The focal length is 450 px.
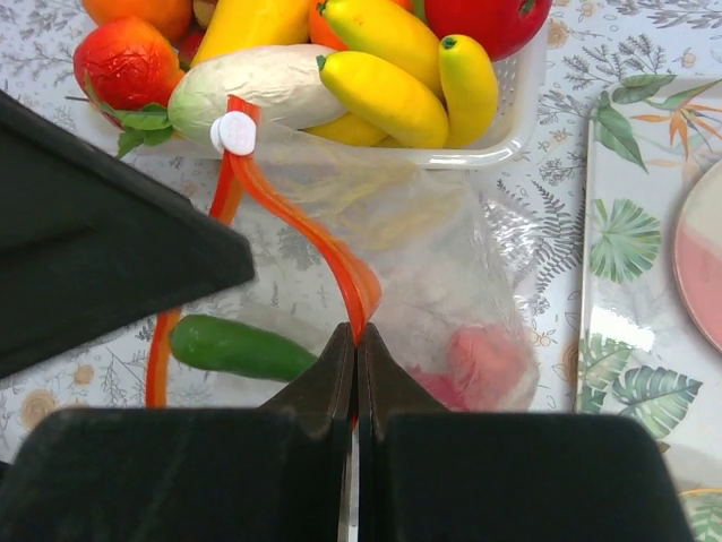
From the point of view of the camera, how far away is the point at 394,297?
0.364 metres

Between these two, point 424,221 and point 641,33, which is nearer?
point 424,221

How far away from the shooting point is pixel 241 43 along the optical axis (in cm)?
30.7

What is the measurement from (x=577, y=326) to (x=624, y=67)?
238 millimetres

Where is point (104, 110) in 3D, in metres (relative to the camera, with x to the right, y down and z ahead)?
(-0.168, -0.105, 0.290)

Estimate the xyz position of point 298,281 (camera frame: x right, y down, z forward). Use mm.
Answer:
(-57, 9, 408)

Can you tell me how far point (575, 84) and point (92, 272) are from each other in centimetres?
43.3

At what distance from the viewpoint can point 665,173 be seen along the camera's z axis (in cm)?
37.3

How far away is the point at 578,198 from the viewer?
385mm

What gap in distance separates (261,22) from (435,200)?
0.182m

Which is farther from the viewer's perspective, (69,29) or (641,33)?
(69,29)

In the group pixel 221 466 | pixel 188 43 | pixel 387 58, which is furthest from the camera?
pixel 188 43

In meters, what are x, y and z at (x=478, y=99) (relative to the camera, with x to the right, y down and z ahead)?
(0.072, -0.106, 0.274)

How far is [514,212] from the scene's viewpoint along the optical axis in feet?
1.284

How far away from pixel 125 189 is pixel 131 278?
0.019 meters

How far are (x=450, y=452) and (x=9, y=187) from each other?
9.1 cm

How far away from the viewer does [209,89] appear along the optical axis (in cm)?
27.5

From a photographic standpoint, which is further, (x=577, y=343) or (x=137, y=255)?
(x=577, y=343)

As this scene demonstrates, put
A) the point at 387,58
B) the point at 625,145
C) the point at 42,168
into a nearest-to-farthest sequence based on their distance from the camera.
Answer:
the point at 42,168
the point at 387,58
the point at 625,145

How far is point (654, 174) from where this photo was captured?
0.375 meters

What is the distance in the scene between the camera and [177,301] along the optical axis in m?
0.102

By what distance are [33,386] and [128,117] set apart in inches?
12.07

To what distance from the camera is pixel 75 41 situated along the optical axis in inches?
19.10
